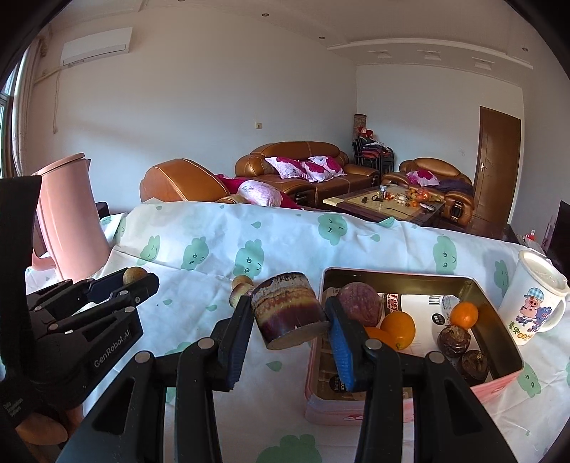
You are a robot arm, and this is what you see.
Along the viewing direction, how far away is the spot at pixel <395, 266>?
267 millimeters
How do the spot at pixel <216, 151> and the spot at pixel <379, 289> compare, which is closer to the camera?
The spot at pixel <379, 289>
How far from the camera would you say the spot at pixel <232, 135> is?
2373 millimeters
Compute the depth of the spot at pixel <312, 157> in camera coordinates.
2862 millimeters
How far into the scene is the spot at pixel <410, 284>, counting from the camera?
225 millimeters
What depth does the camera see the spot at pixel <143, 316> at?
213 millimeters
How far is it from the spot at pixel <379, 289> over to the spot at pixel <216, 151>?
2574 millimeters
